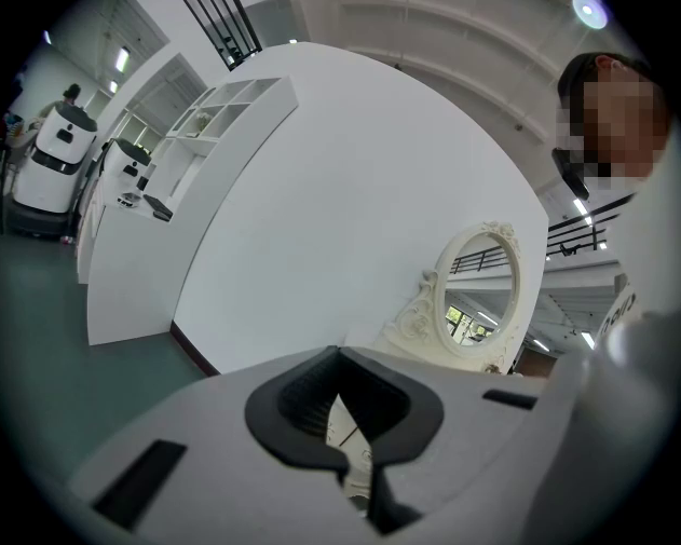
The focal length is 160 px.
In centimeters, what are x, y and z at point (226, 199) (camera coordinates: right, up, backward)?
(-71.3, 45.7, -83.4)

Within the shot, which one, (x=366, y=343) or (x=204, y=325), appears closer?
(x=366, y=343)

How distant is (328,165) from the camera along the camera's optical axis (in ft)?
2.550

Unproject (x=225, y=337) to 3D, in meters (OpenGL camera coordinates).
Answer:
(-0.642, -0.365, -0.760)

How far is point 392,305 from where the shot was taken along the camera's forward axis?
0.700 m

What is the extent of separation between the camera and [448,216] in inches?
27.54

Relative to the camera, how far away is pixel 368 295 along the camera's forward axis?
0.712m

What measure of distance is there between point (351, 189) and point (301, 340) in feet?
2.537

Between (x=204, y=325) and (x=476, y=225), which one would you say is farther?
(x=204, y=325)

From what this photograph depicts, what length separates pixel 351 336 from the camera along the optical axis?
703 millimetres

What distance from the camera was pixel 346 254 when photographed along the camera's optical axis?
0.733 m

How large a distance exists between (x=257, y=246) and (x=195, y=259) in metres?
0.487

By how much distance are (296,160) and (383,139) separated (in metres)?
0.518

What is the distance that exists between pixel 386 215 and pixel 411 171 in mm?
305

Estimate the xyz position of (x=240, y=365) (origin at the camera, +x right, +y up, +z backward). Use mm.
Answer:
(-549, -515, -740)

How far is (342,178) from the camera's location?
764 mm

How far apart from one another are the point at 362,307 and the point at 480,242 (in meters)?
0.689

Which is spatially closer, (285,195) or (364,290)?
(364,290)

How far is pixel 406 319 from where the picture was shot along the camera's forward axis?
65.7cm

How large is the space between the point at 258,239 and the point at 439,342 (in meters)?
1.009

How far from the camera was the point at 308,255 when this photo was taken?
749 millimetres
